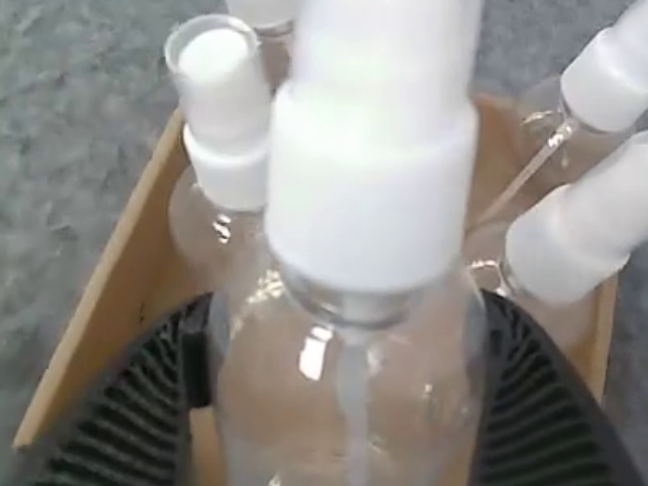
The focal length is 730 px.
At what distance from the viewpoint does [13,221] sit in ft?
1.133

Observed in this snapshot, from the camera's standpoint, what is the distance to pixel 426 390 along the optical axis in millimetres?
115

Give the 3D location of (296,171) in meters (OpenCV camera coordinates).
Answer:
(-0.004, -0.009, 0.093)

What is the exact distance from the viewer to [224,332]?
11.8 centimetres

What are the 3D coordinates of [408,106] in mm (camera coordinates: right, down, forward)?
(10, -16, 84)

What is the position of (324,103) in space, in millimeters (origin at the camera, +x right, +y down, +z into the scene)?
(0, -17, 86)

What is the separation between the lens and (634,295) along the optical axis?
1.117ft

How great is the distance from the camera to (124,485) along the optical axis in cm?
9.1

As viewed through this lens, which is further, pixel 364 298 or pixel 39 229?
pixel 39 229

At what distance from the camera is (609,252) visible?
8.62 inches

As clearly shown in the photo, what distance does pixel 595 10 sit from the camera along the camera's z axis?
1.446 ft

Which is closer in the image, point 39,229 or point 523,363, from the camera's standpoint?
point 523,363

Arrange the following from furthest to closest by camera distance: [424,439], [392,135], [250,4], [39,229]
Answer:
[39,229], [250,4], [424,439], [392,135]

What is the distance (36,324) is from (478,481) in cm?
26.9

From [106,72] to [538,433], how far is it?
345 millimetres

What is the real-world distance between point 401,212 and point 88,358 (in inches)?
7.59

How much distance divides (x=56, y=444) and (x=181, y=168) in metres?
0.215

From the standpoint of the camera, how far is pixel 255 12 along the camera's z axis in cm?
23.3

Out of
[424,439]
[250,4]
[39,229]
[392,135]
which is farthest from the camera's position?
[39,229]

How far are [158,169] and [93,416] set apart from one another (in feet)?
0.640

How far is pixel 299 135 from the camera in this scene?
90mm

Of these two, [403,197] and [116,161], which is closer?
[403,197]

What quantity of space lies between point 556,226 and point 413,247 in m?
0.141
